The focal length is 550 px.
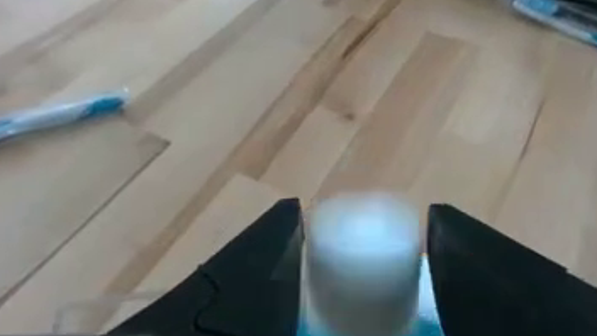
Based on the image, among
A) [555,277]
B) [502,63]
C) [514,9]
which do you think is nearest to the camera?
[555,277]

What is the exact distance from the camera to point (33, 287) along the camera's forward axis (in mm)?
249

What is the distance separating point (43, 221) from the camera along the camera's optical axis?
27.4cm

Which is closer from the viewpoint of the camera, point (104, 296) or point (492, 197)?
point (104, 296)

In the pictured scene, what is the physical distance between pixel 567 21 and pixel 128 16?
13.28 inches

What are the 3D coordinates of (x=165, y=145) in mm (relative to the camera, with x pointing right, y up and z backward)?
(-75, 13, -313)

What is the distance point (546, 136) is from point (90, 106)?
276 mm

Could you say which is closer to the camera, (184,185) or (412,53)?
(184,185)

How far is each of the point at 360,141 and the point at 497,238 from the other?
0.237 m

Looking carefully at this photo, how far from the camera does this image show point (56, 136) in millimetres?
314

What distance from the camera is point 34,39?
1.236 feet

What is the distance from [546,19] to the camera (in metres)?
0.419

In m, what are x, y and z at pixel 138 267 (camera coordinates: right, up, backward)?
(-0.074, -0.045, -0.259)

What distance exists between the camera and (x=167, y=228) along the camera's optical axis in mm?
275

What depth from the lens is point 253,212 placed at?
0.284 m

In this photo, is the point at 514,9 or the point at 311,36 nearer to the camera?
the point at 311,36

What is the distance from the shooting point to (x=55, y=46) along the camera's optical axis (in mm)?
372

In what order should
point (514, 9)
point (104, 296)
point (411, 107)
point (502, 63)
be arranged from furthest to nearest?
point (514, 9) > point (502, 63) > point (411, 107) > point (104, 296)

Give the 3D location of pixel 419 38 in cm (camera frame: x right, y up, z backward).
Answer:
(9.1, 9.7, -40.1)

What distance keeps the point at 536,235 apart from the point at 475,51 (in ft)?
0.538

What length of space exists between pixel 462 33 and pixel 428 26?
26 mm

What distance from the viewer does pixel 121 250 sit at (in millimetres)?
265
